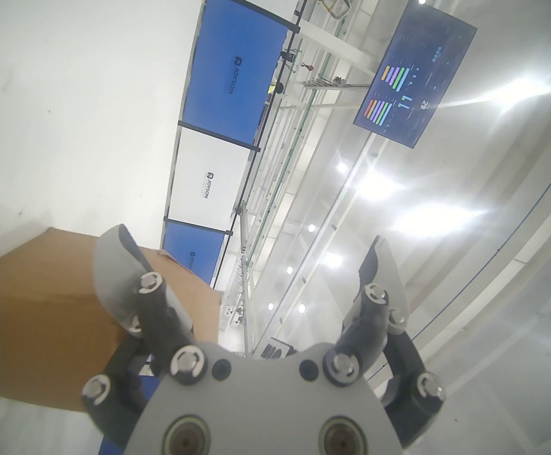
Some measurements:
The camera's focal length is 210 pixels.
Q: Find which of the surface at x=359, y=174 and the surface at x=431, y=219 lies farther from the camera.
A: The surface at x=359, y=174 is more distant.
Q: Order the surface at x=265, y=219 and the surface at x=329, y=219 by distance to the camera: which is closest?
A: Should be the surface at x=329, y=219.
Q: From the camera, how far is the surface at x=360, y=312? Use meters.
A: That's 0.08 meters.
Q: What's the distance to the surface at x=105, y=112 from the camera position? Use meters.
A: The surface at x=105, y=112 sits about 0.18 meters away.
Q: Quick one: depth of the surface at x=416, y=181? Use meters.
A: I'd estimate 3.57 meters.
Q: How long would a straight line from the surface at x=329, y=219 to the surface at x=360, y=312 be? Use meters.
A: Approximately 4.93 meters.
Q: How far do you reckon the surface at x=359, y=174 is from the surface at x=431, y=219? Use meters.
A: I get 1.58 meters.
